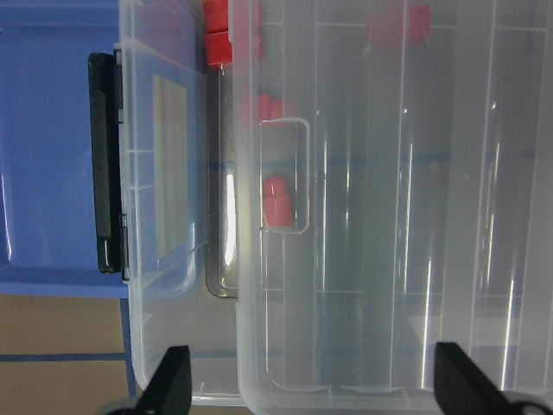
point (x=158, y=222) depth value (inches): 13
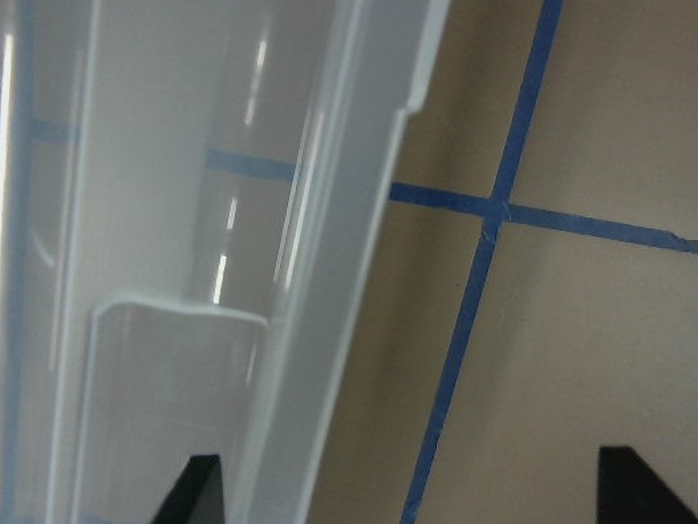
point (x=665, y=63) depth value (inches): 12
